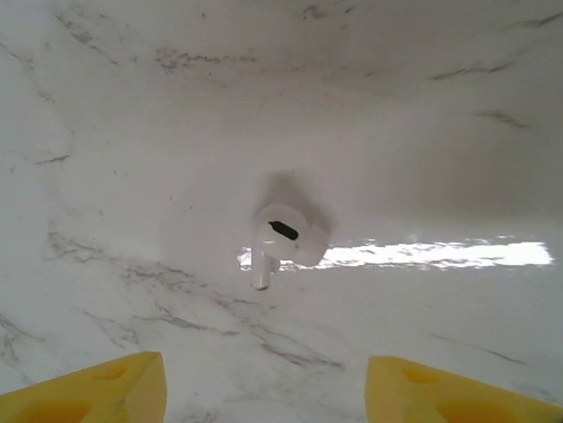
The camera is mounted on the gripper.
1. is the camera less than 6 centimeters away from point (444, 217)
no
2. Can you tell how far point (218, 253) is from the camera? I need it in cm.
approximately 14.7 centimeters
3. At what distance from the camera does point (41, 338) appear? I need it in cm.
approximately 21.0 centimeters
